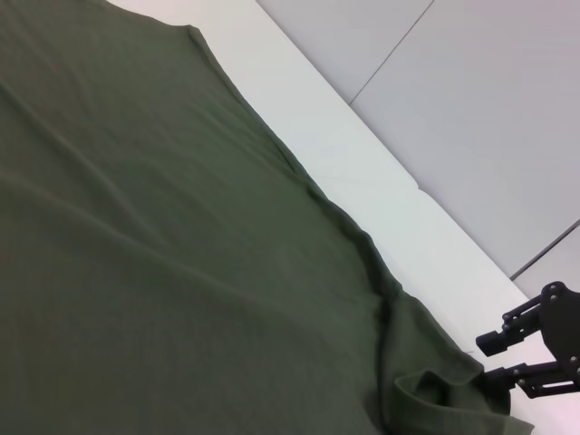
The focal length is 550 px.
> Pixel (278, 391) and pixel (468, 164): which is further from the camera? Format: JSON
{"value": "pixel (468, 164)"}
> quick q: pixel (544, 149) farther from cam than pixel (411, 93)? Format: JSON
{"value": false}
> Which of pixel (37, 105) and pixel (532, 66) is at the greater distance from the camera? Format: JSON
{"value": "pixel (532, 66)"}
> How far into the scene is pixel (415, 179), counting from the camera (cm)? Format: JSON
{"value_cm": 85.9}
